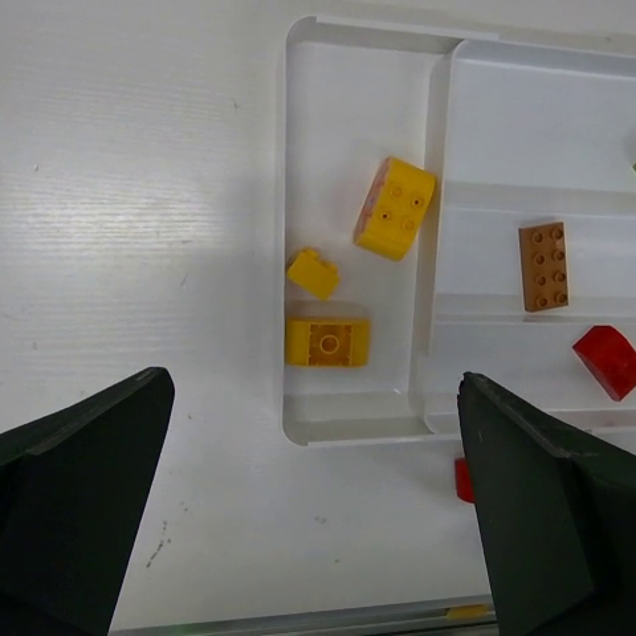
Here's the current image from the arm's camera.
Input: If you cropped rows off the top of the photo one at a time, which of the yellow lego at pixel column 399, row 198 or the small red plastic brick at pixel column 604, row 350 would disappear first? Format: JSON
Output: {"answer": "the yellow lego"}
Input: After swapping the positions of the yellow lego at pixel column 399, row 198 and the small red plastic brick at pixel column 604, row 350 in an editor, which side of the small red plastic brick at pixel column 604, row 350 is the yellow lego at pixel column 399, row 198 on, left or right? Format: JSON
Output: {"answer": "right"}
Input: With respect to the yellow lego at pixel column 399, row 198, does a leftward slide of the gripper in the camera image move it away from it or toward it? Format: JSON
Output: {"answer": "away from it"}
